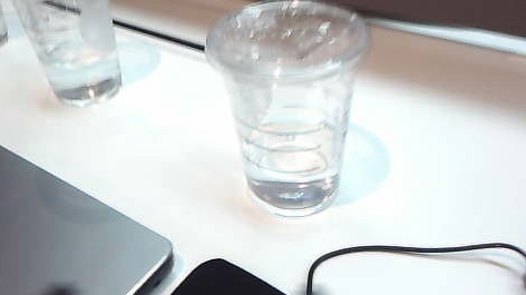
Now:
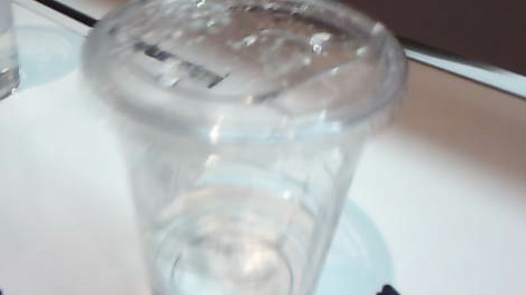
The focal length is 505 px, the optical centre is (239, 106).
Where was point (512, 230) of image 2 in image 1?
[466, 129]
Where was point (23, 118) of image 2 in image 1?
[132, 104]
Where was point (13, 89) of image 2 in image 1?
[120, 87]
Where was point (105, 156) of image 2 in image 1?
[193, 119]
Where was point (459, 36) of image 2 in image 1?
[427, 7]
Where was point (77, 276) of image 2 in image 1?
[198, 183]
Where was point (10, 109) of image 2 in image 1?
[121, 100]
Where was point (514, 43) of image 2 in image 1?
[465, 7]
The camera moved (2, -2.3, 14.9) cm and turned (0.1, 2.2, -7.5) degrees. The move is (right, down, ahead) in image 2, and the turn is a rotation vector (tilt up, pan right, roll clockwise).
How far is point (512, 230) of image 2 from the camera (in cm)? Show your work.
Match in image 1: (466, 129)
Lens distortion: small
With the camera's turn undone = (466, 129) rotated by (-0.1, -2.2, 7.5) degrees = (438, 157)
Shift in x = 438 - 512 = -74 px
Pixels from centre = 438 - 239 = 199 px
Depth = (focal length * move right - pixels from centre * move ahead) / shift = (505 * 2 - 199 * 14.9) / (-74) = (1010 - 2965.1) / (-74) = -1955.1 / (-74) = 26.4 cm
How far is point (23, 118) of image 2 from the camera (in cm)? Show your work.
Match in image 1: (132, 104)
Lens distortion: small
With the camera's turn undone = (132, 104) rotated by (-0.1, -2.2, 7.5) degrees = (113, 90)
Shift in x = 113 - 23 = 90 px
Pixels from centre = 113 - 239 = -126 px
Depth = (focal length * move right - pixels from centre * move ahead) / shift = (505 * 2 - (-126) * 14.9) / 90 = (1010 - (-1877.4)) / 90 = 2887.4 / 90 = 32.1 cm
